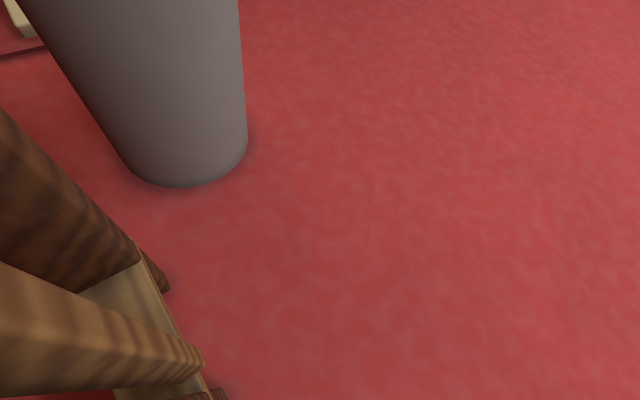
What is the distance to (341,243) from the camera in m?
0.786

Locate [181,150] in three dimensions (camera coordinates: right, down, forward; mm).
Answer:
(-299, -107, 675)

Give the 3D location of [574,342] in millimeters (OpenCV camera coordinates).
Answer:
(611, 342, 750)

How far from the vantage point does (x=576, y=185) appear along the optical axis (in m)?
1.008

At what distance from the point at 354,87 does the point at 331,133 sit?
235 millimetres

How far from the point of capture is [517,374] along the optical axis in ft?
2.280

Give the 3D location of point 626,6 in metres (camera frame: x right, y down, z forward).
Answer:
(1.710, -1.080, 1.744)

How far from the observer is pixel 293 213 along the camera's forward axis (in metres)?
0.808

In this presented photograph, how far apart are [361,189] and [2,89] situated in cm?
102.9

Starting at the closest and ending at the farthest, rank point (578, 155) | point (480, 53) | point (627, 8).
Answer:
point (578, 155), point (480, 53), point (627, 8)

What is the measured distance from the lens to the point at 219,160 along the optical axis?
769 mm

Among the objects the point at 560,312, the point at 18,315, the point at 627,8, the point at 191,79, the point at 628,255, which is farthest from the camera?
the point at 627,8

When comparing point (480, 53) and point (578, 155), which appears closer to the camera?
point (578, 155)

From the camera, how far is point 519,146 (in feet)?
3.470

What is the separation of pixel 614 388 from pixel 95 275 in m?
1.080

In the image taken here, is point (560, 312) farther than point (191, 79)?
Yes

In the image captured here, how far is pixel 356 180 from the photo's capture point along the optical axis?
34.97 inches

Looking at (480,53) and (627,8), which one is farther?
(627,8)

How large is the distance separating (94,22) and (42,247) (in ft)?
0.989

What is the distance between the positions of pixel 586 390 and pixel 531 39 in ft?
4.605

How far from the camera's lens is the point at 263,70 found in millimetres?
1053

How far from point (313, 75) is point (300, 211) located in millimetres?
531

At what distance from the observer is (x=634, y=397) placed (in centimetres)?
70.8
